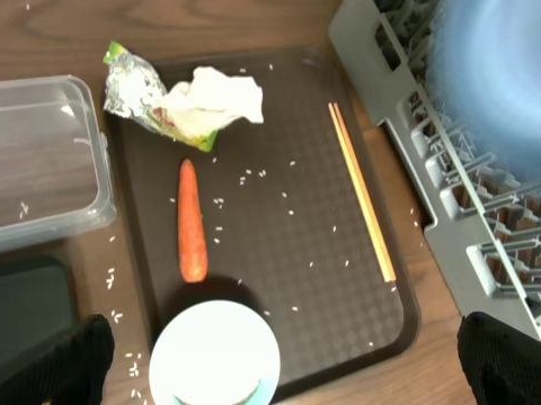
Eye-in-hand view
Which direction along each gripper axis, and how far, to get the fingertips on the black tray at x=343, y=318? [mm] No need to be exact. 66 right, 234 down and 250 forward
